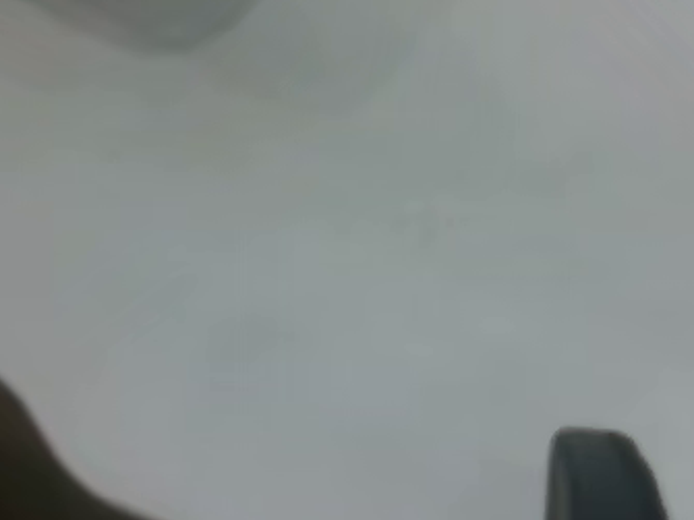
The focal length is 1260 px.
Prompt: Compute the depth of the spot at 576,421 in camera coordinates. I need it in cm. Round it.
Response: Approximately 44 cm

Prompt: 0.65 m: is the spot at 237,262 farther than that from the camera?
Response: No

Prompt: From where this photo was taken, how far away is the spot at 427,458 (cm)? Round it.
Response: Approximately 43 cm

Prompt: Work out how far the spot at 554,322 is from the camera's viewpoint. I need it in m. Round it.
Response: Approximately 0.45 m

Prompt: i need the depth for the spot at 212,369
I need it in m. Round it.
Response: Approximately 0.43 m

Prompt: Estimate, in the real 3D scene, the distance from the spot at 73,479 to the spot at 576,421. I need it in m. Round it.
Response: Approximately 0.17 m

